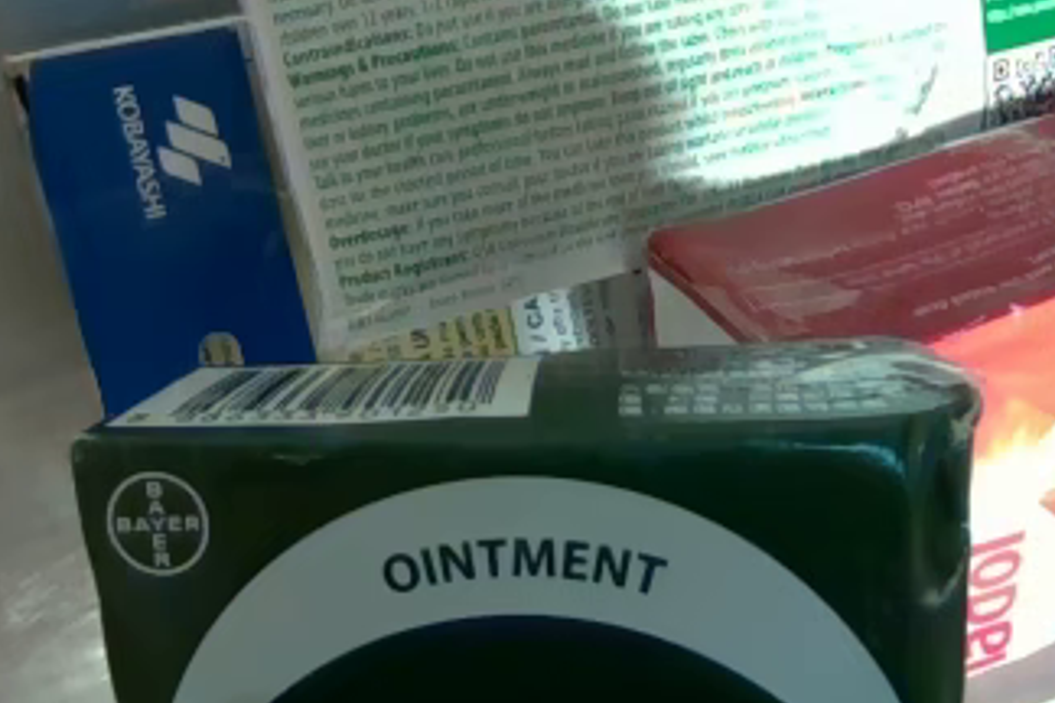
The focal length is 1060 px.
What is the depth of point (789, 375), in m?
0.08
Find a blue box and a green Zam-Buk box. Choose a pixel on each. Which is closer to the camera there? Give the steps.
Blue box: pixel (138, 105), depth ≈ 13.2 cm
Green Zam-Buk box: pixel (535, 600), depth ≈ 7.0 cm
Depths: 7.0 < 13.2
Closer to the camera: green Zam-Buk box
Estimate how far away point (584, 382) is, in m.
0.08
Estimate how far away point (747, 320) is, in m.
0.11
